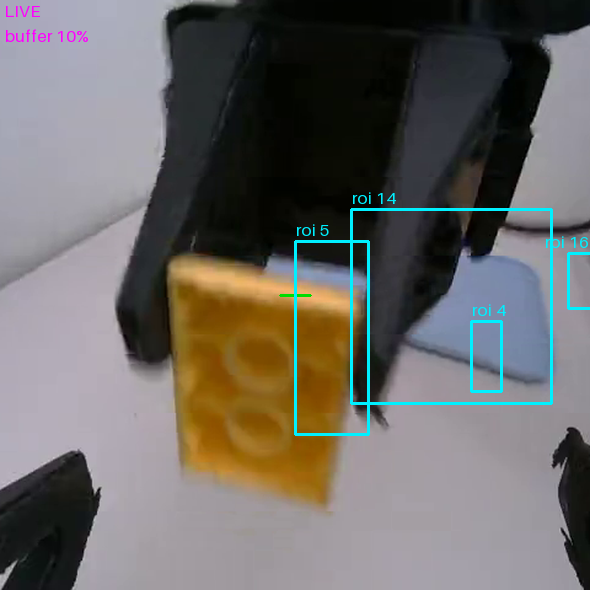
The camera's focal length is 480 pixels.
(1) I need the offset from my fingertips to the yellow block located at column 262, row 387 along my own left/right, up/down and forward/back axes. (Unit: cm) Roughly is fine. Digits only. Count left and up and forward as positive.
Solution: [1, 3, -1]
